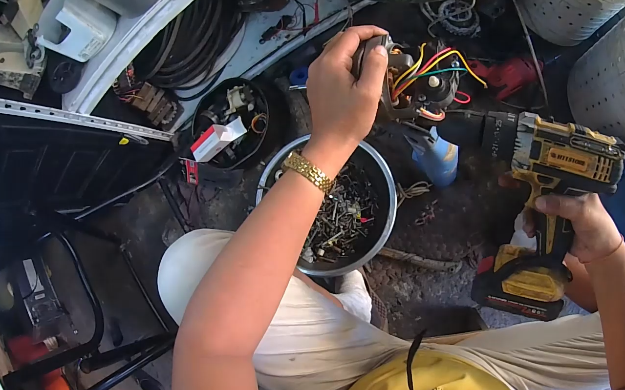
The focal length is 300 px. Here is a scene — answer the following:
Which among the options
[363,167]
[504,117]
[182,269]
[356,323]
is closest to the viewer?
[504,117]

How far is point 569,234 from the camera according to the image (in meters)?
0.224

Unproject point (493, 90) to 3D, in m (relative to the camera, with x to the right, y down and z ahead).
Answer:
(0.392, -0.242, 0.558)

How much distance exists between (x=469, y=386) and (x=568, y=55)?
0.782m

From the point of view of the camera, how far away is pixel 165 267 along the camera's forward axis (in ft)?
1.010

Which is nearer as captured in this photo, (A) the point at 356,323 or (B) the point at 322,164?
(B) the point at 322,164

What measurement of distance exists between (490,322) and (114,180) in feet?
3.810

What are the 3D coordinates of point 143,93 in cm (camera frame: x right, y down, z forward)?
(-45.8, -26.8, 68.0)

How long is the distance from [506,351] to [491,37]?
2.306 feet

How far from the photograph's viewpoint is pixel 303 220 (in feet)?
0.880

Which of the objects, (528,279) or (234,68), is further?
(234,68)

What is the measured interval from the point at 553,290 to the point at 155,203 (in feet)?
3.373

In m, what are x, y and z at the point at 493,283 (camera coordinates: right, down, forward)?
(0.196, 0.097, 0.277)

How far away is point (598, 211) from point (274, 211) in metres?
0.304

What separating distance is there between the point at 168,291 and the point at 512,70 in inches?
29.87

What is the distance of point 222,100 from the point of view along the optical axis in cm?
71.5

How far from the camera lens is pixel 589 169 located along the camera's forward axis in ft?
0.592

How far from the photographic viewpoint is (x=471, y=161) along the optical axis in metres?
0.621

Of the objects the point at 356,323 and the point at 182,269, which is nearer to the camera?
the point at 182,269

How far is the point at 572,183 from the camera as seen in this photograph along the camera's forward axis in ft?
0.661

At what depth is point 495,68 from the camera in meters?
0.551

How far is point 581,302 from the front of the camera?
33.6 cm

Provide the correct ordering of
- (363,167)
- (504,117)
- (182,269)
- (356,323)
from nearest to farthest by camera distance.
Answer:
(504,117) → (182,269) → (356,323) → (363,167)
